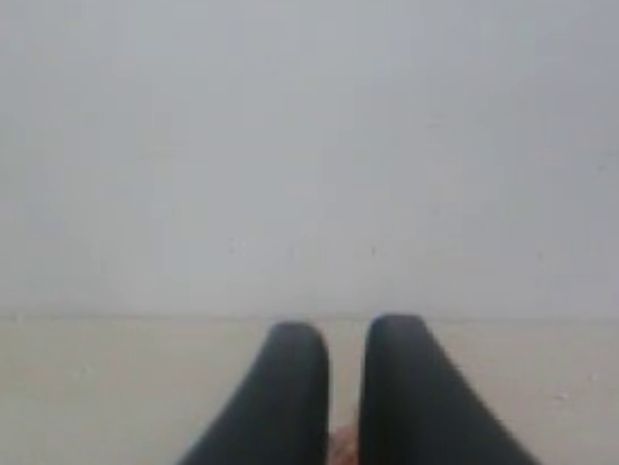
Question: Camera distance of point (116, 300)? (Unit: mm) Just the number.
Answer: 718

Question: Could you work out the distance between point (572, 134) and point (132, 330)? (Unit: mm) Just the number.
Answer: 301

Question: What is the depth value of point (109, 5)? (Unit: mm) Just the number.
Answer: 639

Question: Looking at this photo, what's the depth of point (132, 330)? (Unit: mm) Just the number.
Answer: 699

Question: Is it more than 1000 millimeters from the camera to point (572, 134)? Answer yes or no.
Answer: no

